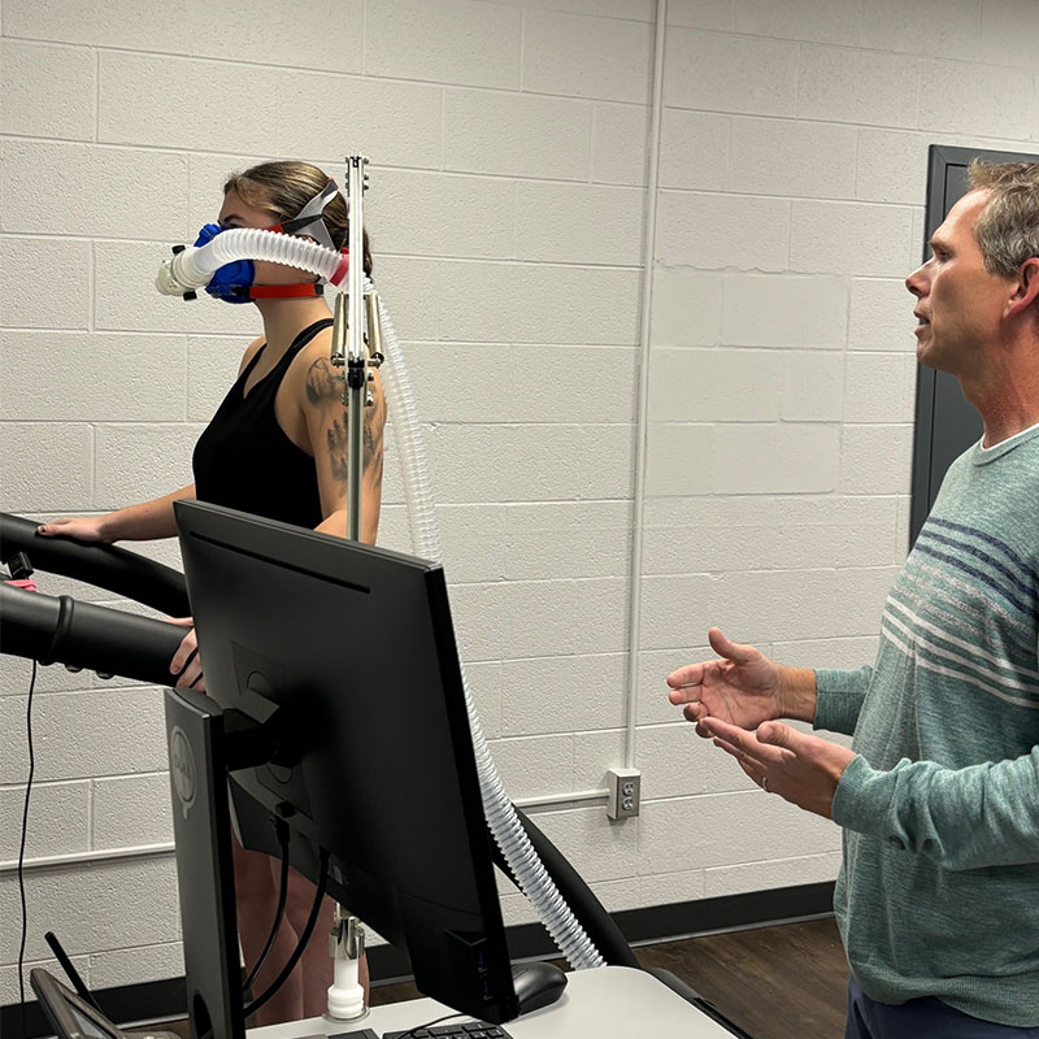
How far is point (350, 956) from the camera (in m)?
1.312
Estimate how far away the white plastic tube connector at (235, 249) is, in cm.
164.9
